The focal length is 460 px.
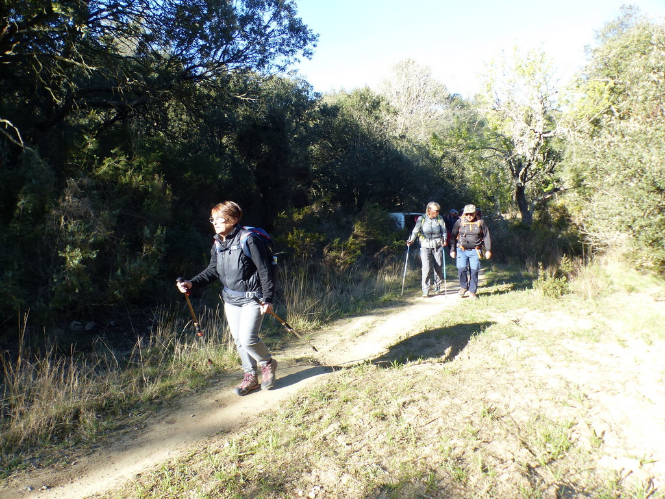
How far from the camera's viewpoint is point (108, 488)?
120 inches

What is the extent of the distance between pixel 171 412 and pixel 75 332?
370 centimetres

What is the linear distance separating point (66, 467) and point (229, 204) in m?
2.40

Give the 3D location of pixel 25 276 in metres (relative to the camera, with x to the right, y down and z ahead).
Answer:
(-4.26, 0.37, 6.38)

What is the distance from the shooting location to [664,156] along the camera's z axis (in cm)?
781

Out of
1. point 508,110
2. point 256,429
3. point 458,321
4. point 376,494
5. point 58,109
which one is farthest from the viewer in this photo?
point 508,110

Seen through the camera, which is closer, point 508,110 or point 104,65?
point 104,65

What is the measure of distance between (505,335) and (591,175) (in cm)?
668

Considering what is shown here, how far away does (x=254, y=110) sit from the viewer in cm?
1259

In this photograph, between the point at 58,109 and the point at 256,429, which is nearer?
the point at 256,429

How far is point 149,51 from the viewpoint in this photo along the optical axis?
28.8 ft

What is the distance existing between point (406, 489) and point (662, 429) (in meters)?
2.10

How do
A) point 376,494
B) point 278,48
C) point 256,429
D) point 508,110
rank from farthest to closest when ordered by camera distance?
point 508,110 → point 278,48 → point 256,429 → point 376,494

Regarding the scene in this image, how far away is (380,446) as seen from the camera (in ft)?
11.2

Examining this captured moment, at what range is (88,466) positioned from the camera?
3.36 m

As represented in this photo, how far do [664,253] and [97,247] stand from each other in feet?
30.3

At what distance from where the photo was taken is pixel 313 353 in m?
5.88

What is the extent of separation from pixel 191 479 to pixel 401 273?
8.44 metres

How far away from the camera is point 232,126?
1181 centimetres

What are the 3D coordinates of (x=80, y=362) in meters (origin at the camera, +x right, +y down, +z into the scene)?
(-3.32, 1.48, 6.04)

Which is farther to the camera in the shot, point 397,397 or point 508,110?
point 508,110

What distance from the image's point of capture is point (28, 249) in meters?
6.50

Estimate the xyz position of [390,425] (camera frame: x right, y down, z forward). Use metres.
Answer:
(0.47, 1.42, 3.71)
